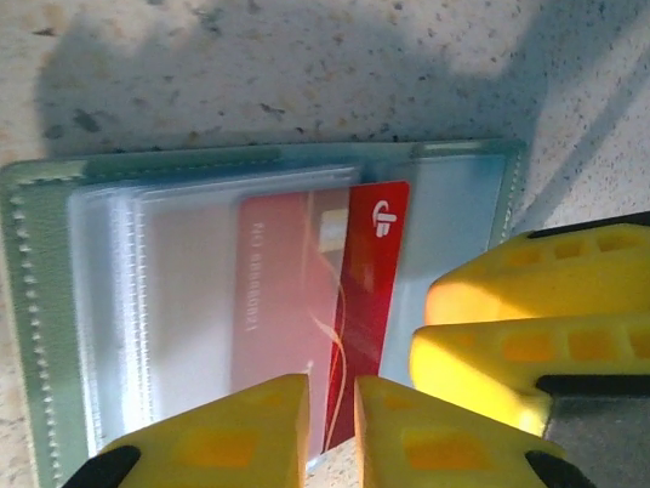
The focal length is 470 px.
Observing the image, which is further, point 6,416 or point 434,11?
point 434,11

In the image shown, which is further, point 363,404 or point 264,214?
point 264,214

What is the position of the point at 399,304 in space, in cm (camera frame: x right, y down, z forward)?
(2.6, 2.1, 16.4)

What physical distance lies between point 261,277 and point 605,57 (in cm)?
17.6

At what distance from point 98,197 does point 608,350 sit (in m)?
0.103

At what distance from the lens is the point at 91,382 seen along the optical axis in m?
0.103

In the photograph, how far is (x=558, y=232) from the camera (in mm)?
138

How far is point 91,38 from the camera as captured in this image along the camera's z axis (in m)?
0.083

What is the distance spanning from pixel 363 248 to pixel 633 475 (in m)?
0.075

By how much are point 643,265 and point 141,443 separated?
117mm

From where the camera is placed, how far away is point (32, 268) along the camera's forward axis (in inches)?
3.55

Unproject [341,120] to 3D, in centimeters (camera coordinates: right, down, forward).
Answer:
(0.4, -3.2, 12.3)

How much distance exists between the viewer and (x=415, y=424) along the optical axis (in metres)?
0.071

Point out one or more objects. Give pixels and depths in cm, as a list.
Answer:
- red card [366, 288]: 13.7 cm
- holder [24, 288]: 9.1 cm

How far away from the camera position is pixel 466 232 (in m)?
0.174

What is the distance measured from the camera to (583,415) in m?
0.084

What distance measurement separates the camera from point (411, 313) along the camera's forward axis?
17.0cm

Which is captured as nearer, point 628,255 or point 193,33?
point 193,33
